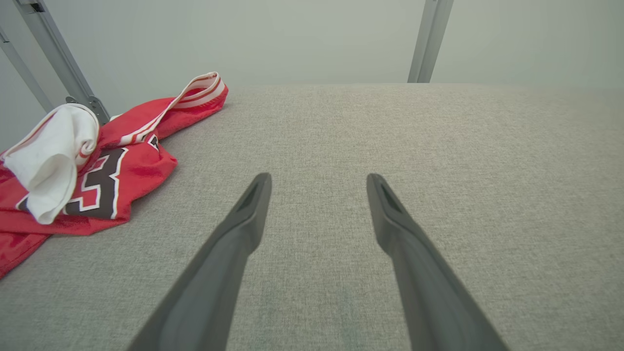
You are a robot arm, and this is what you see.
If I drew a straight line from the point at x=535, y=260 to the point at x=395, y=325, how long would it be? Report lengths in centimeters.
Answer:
11.6
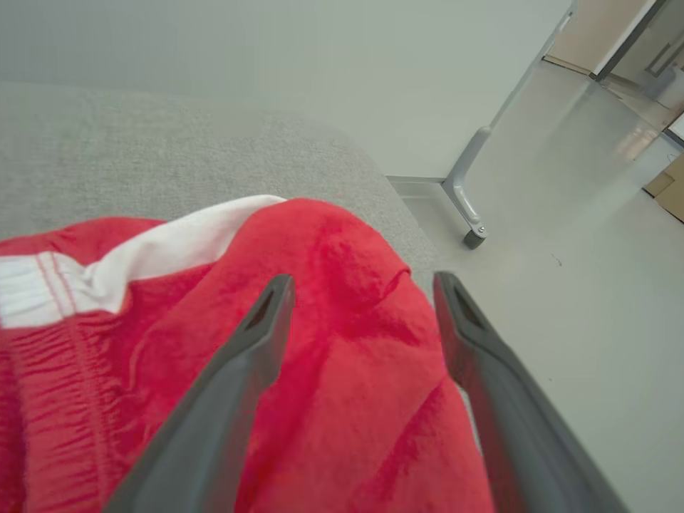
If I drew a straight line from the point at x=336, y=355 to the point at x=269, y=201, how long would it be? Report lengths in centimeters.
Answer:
7.1
